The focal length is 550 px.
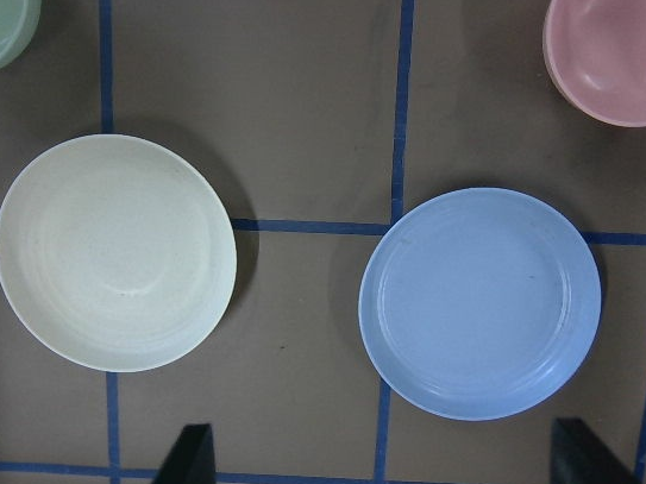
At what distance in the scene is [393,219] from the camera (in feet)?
1.543

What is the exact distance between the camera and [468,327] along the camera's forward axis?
1.578 ft

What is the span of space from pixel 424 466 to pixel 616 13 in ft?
1.388

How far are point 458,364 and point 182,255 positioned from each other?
0.853 feet

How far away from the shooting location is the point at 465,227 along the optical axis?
463mm

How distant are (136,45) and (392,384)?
1.164 ft

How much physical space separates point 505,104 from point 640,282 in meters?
0.197

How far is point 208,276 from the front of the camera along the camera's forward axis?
1.550 feet

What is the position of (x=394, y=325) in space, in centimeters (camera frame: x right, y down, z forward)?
(6.2, 7.3, 48.1)

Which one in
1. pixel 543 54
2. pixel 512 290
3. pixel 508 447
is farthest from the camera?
pixel 508 447

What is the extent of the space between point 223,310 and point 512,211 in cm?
25.4

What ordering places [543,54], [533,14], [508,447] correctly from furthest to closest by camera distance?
[508,447]
[533,14]
[543,54]

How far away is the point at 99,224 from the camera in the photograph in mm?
476

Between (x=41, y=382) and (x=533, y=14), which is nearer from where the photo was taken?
(x=533, y=14)

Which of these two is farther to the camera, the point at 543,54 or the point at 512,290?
the point at 512,290

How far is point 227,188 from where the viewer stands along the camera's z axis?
47.0 centimetres

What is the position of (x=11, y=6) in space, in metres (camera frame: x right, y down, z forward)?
(-0.250, -0.189, 0.444)

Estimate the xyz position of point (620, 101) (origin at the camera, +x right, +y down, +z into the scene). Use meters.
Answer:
(0.233, -0.110, 0.419)

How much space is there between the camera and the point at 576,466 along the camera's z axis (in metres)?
0.131

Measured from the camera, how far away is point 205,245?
18.48 inches

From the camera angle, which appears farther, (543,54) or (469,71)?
(469,71)

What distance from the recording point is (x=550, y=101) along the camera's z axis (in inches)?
17.54

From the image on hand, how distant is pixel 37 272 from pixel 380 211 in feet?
0.980
